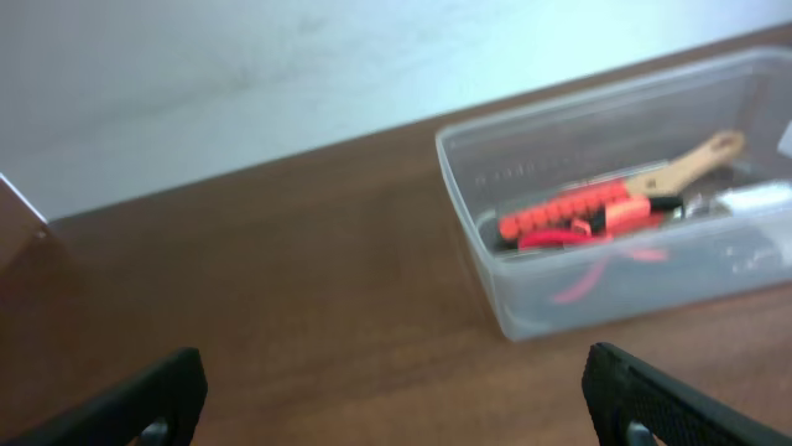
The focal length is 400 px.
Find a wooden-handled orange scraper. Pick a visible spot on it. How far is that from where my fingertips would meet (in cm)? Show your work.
Where the fingertips would meet: at (393, 367), depth: about 9.5 cm
Wooden-handled orange scraper: at (663, 181), depth: about 37.6 cm
Ahead = object depth - fingertip depth = 37.6 - 9.5 = 28.1 cm
Right of the fingertips: about 25.2 cm
Down from the fingertips: about -7.4 cm
Straight-line distance = sqrt(ahead^2 + right^2 + down^2) = sqrt(28.1^2 + 25.2^2 + (-7.4)^2) = 38.5 cm
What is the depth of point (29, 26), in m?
0.49
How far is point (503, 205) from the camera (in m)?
0.41
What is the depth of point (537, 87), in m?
0.61
